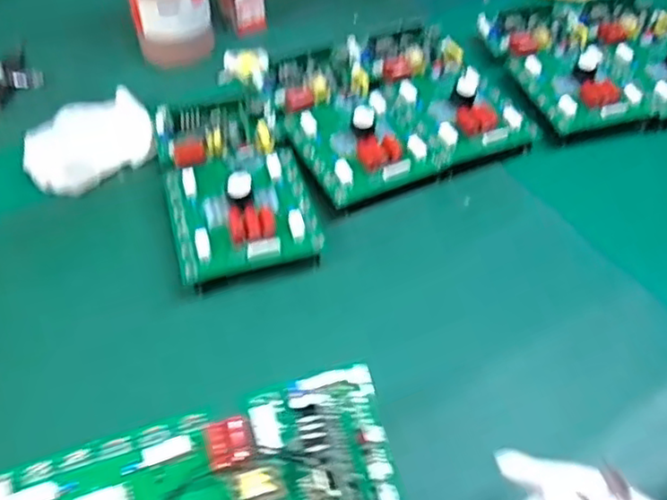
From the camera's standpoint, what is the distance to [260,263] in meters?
0.546

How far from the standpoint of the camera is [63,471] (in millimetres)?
372

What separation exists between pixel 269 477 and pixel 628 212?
70.8 cm

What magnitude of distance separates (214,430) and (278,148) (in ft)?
1.114

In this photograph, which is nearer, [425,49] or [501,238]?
[501,238]

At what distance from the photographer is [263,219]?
54.9 cm

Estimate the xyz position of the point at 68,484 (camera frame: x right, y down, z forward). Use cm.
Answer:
(-15.1, 13.4, 37.1)

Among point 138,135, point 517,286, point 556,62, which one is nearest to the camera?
point 517,286

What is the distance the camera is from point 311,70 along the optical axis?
0.687 metres

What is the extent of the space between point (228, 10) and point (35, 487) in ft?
2.017

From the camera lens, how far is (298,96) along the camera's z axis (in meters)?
0.661

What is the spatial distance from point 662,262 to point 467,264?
1.336ft

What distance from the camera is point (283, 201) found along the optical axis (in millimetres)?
584

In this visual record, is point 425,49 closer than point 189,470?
No

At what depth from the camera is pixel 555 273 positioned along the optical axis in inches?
22.61

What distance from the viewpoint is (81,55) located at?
0.775 m

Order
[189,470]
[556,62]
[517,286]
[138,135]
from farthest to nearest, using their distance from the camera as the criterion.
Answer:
1. [556,62]
2. [138,135]
3. [517,286]
4. [189,470]

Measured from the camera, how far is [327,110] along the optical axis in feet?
2.169

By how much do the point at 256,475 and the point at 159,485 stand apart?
0.197ft

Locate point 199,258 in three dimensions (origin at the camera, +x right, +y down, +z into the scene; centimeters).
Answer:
(-11.2, 0.7, 53.3)

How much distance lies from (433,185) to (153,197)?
0.276 m

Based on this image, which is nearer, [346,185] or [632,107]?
[346,185]

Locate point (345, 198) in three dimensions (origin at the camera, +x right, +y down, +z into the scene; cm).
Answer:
(1.2, -4.9, 59.3)
